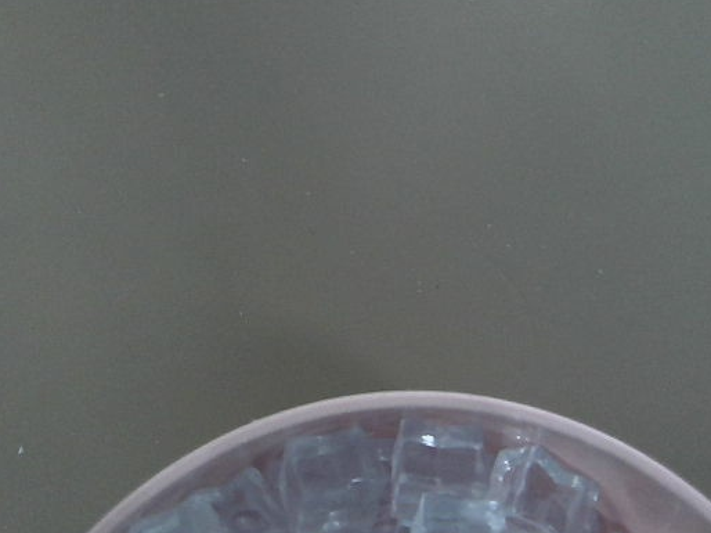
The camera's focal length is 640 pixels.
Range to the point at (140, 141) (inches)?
9.9 inches
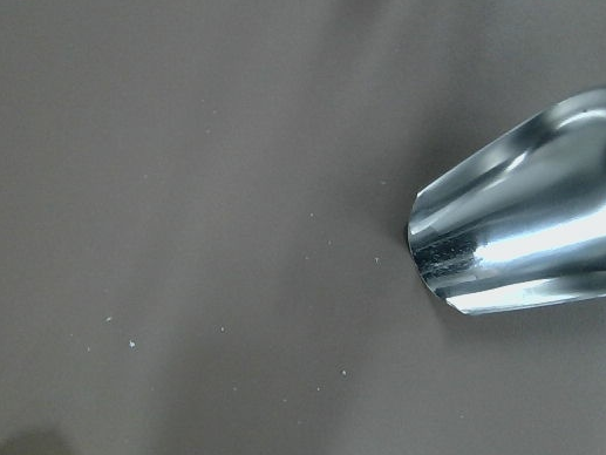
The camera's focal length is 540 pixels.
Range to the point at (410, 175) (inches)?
11.9 inches
